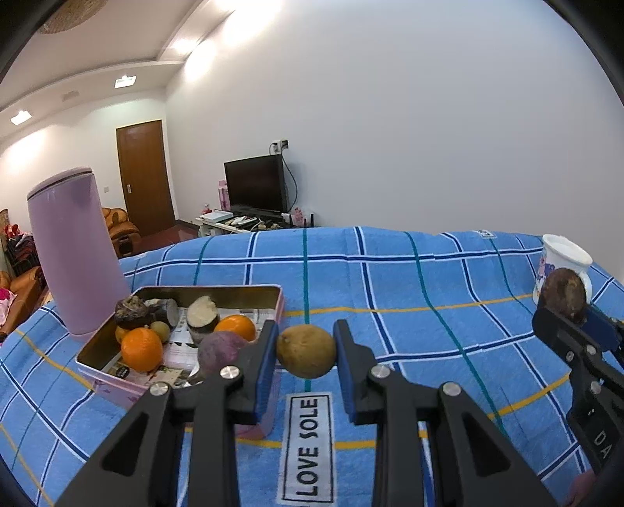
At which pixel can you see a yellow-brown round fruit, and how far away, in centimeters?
[306, 352], 9.9 cm
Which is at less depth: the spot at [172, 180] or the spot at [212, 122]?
the spot at [212, 122]
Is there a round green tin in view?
no
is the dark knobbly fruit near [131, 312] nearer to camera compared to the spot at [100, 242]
yes
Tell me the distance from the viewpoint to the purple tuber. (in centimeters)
16.3 cm
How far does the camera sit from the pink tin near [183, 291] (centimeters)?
26.3 cm
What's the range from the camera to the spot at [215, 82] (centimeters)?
192.5 cm
